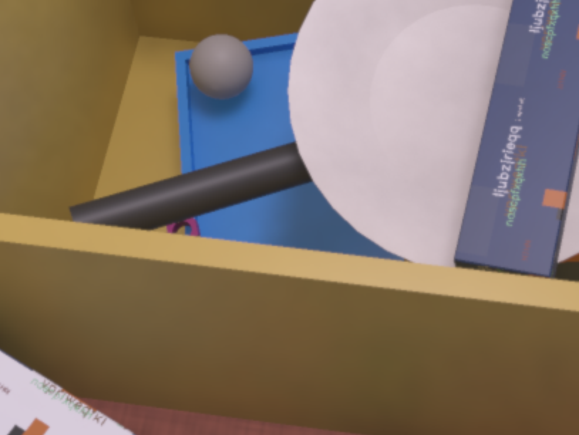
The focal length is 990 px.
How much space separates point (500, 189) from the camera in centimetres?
48.1

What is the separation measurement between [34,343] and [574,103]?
1.035ft

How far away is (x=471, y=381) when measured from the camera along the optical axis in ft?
1.650

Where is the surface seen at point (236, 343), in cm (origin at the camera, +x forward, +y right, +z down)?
(50.5, -2.7, 6.4)

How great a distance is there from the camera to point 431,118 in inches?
21.87

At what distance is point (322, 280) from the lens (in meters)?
0.424

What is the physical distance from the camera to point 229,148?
2.211 ft

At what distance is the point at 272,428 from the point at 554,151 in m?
0.255

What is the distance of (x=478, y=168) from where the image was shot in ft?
1.601

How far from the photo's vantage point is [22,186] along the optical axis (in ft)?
1.858

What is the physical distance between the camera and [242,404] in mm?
595

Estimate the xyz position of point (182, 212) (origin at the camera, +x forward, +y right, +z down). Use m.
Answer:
(0.539, -0.058, -0.003)

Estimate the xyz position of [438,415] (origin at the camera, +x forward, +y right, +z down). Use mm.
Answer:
(559, 85, 113)

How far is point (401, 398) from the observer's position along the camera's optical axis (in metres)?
0.542
